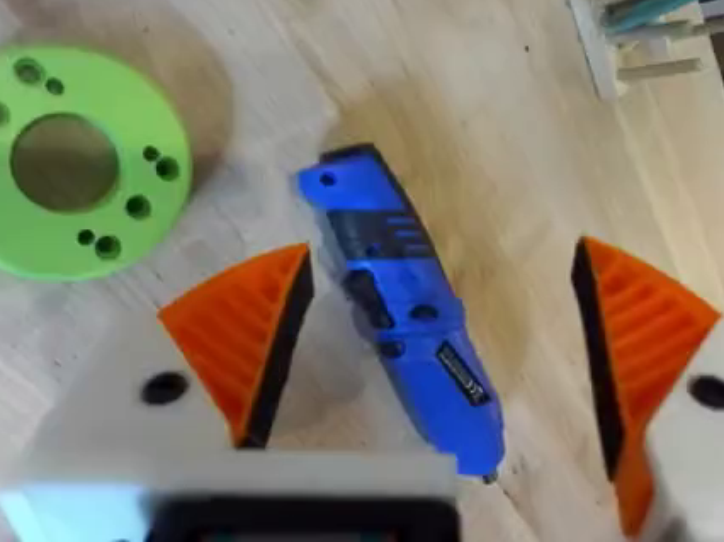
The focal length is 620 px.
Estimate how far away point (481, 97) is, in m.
0.375
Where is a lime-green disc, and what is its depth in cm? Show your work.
Location: (31, 84)
Edge pixels: (54, 46), (54, 279)
Size in the image = 279 - 46 = 233 px
Real size ≈ 8.6 cm
Distance = focal length × real size / size in the image = 620 × 8.6 / 233 = 22.9 cm
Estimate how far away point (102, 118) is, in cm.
23.8
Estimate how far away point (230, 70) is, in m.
0.284
